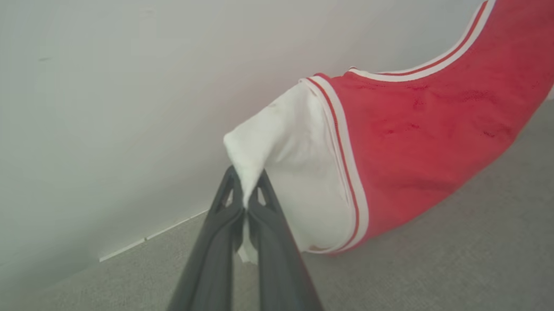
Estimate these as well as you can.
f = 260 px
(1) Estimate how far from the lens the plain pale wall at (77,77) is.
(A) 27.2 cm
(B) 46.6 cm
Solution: A
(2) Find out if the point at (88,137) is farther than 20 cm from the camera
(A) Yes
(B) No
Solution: A
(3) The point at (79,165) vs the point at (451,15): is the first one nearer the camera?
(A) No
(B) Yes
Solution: B
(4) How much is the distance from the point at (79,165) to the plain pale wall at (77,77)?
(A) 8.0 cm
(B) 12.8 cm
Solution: B
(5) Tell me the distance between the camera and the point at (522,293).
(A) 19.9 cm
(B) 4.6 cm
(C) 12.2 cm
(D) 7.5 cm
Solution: A
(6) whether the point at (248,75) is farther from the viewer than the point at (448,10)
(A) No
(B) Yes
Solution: A
